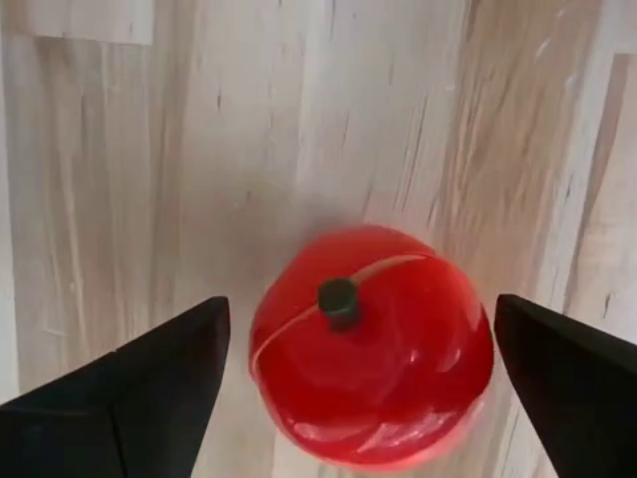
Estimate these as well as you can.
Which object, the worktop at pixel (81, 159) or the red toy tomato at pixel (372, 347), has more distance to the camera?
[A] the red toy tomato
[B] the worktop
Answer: B
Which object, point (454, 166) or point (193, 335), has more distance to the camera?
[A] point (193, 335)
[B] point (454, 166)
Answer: B
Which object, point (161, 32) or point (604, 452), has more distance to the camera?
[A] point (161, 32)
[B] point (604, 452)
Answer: A
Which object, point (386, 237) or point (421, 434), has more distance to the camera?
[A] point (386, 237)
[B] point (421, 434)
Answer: A
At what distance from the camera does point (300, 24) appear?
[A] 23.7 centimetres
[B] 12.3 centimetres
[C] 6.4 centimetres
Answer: B
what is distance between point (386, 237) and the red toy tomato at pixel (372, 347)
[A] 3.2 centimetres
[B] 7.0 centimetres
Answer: A
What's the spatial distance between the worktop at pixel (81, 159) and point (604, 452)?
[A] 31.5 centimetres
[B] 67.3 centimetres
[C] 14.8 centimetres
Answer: C
